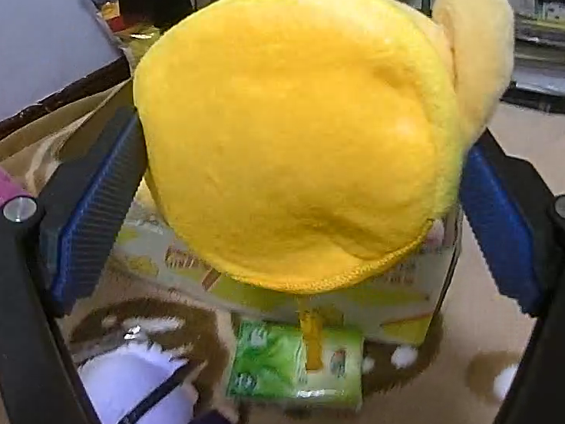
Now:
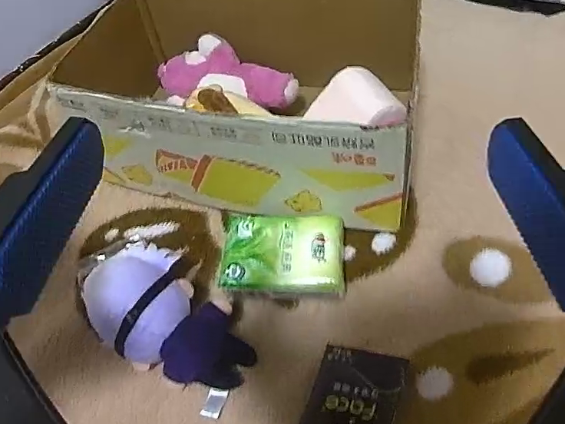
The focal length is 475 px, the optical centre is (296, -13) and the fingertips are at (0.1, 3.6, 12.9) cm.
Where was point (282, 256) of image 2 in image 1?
[298, 368]
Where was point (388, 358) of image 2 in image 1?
out of view
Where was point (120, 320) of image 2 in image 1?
[116, 421]
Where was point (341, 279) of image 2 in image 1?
[359, 393]
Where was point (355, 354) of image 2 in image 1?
out of view
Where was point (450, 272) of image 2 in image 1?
[472, 389]
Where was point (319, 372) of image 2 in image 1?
out of view
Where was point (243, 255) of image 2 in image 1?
[256, 364]
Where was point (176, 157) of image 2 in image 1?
[188, 256]
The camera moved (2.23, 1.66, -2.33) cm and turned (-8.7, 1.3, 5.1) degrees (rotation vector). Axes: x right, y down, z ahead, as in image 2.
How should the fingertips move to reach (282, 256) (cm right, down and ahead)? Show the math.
In image 1: (298, 368)
Lens distortion: too large to triangulate
Estimated depth ≈ 25.4 cm
Right of the camera ≈ -0.9 cm
Down from the camera ≈ 16.2 cm
From the fingertips = (right, down, depth) − fingertips = (-0.9, 16.2, 25.4) − (0.1, 3.6, 12.9) = (-1.0, 12.6, 12.5) cm
Between the fingers? no
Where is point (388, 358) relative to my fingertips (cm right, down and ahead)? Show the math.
In image 1: out of view, so can't triangulate
Estimated depth ≈ 19.4 cm
Right of the camera ≈ 4.9 cm
Down from the camera ≈ 19.9 cm
From the fingertips = (right, down, depth) − fingertips = (4.9, 19.9, 19.4) − (0.1, 3.6, 12.9) = (4.8, 16.3, 6.5) cm
Between the fingers? no
